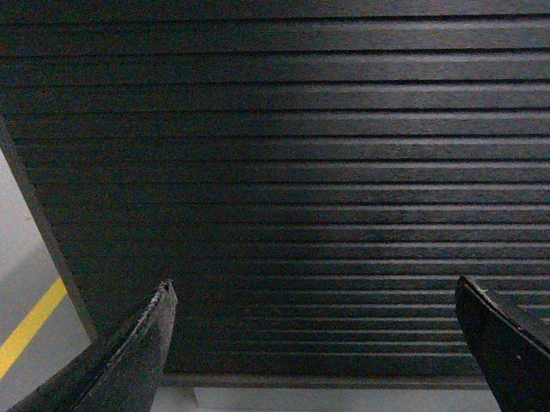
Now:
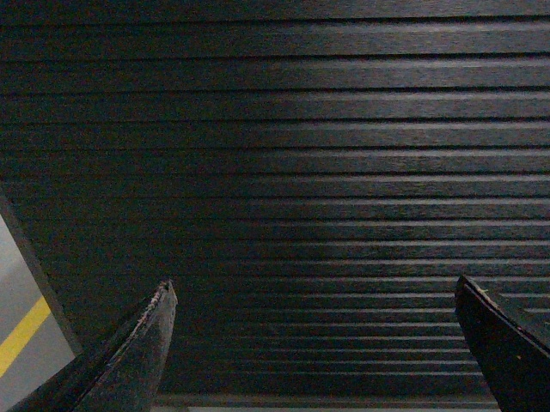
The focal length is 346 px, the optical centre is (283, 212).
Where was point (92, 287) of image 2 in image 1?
[105, 269]
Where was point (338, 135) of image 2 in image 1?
[336, 124]
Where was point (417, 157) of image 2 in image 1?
[410, 145]
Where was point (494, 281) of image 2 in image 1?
[485, 264]
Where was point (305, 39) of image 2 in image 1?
[305, 35]
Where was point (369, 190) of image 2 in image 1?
[365, 176]
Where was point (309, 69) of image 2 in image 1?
[309, 63]
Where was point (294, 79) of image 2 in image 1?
[295, 72]
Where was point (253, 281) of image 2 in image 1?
[256, 264]
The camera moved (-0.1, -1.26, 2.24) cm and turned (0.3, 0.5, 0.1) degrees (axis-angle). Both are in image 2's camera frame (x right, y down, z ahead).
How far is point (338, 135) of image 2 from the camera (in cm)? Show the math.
Same point in image 1: (336, 124)
Lens distortion: small
Without the rotation = (336, 124) rotated by (-0.3, -0.5, -0.1) degrees = (333, 126)
Disparity in y = 126 − 135 = -9 px, too small to triangulate
Estimated depth ≈ 27.8 cm
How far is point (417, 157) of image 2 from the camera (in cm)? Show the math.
Same point in image 1: (410, 145)
Lens distortion: small
Without the rotation = (410, 145) rotated by (-0.3, -0.5, -0.1) degrees = (406, 147)
Disparity in x = 406 − 417 = -11 px
Pixels from centre = 406 − 283 = 123 px
Depth = (focal length × move right − pixels from centre × move ahead) ÷ disparity = (346 × (-0.1) − 123 × 2.24) ÷ (-11) = (-34.6 − 275.52) ÷ (-11) = -310.12 ÷ (-11) = 28.2 cm
